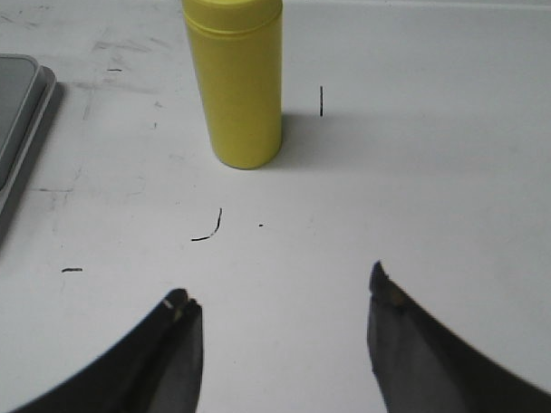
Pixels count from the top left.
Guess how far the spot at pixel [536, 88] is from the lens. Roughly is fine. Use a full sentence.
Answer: The distance between the lens and the spot at pixel [536, 88] is 43 centimeters.
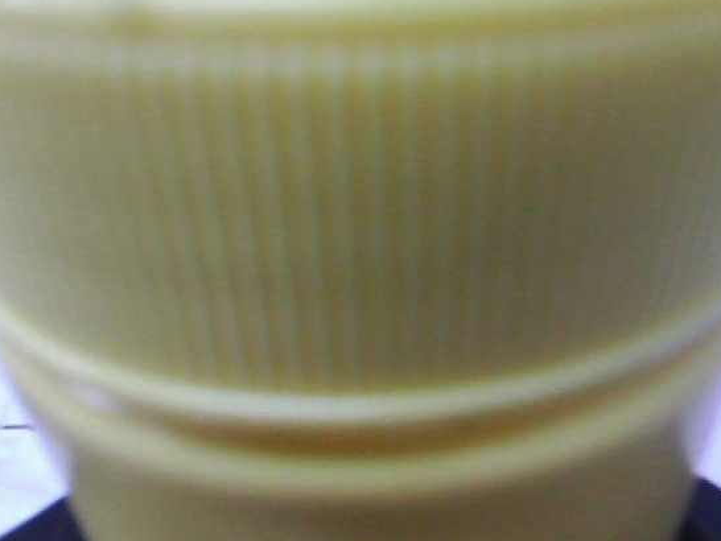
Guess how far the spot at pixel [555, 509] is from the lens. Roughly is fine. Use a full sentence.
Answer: The distance between the lens and the spot at pixel [555, 509] is 7 centimeters.
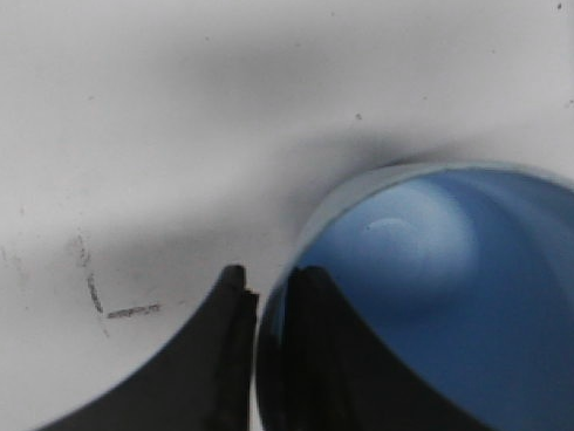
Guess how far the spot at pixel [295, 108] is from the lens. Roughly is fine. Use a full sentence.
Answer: The distance between the lens and the spot at pixel [295, 108] is 18 centimeters.
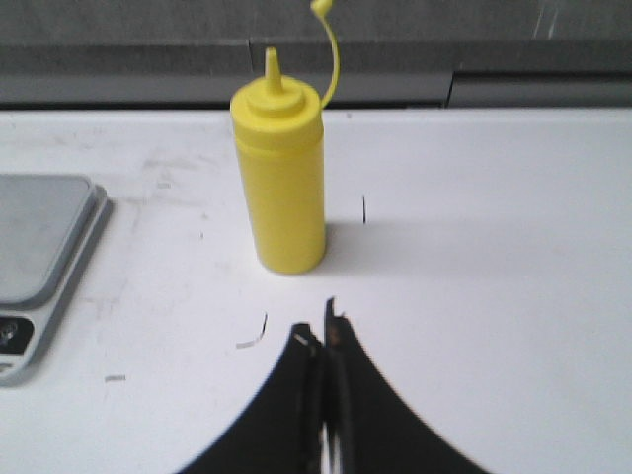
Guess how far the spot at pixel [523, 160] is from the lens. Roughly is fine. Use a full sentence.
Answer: The distance between the lens and the spot at pixel [523, 160] is 51 centimeters.
